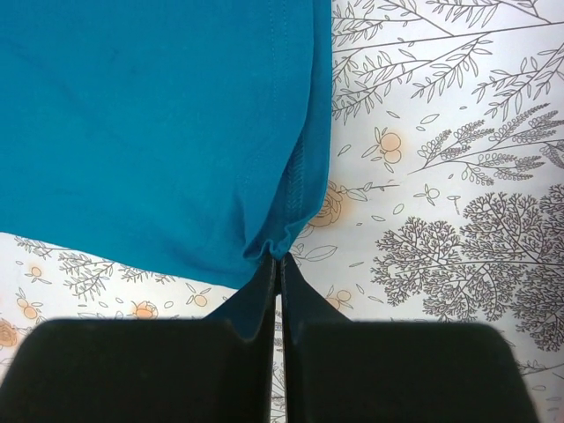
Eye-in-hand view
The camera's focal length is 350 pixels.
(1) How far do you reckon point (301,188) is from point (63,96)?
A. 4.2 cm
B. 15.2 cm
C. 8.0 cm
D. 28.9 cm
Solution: B
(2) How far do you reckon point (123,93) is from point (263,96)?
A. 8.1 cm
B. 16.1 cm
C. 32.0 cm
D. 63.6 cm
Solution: A
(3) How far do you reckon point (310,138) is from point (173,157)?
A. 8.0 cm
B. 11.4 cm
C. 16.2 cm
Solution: A
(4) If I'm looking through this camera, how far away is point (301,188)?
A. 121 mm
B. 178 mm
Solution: B
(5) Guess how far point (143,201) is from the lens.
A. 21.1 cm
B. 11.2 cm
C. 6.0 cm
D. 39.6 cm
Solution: A
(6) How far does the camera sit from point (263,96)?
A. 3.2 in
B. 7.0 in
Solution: B
